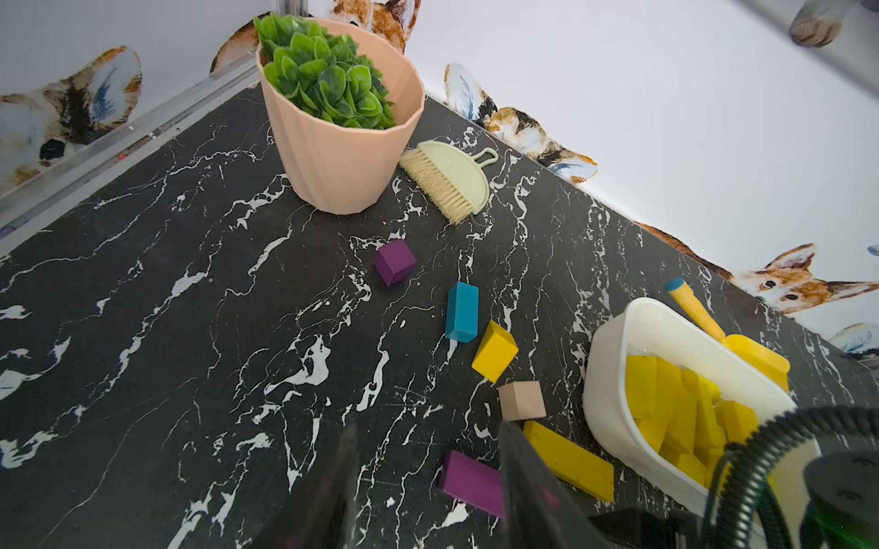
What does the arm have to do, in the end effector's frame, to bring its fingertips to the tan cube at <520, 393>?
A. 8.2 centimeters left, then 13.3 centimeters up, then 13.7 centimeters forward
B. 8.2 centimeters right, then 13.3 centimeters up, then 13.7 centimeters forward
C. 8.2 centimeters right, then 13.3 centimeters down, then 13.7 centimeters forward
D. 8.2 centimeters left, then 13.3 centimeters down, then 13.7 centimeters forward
C
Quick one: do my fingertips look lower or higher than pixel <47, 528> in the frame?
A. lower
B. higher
B
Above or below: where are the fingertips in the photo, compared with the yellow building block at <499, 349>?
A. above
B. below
B
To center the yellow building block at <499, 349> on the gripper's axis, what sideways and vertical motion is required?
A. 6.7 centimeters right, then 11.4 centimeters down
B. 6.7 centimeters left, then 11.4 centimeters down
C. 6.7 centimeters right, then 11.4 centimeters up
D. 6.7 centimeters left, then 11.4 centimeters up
A
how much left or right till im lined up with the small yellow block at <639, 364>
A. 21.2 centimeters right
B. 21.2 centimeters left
A
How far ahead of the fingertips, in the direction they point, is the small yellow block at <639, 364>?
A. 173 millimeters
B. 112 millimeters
A
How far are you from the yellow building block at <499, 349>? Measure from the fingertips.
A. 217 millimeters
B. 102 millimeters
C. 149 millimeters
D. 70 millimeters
A
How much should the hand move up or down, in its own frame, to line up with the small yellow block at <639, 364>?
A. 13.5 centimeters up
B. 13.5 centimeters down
B
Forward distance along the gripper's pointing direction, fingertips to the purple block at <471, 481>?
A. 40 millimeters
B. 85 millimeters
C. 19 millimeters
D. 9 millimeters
B
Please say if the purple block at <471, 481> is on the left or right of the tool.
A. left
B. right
B
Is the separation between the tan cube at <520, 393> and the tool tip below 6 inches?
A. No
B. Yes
A
